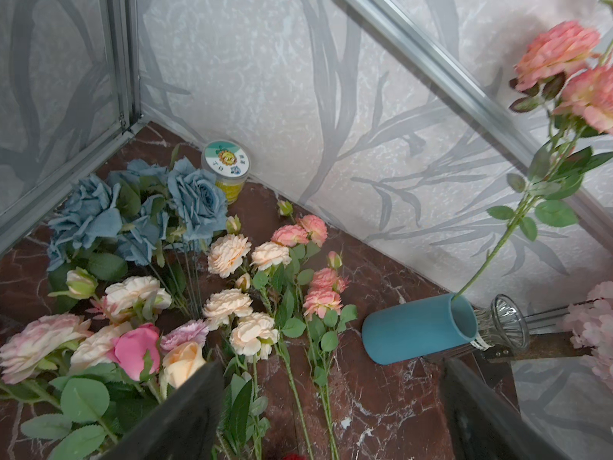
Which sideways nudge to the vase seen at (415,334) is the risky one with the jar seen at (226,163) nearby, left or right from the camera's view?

left

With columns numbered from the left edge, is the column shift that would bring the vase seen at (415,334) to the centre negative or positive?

negative

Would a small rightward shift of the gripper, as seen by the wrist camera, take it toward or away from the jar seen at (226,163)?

away from

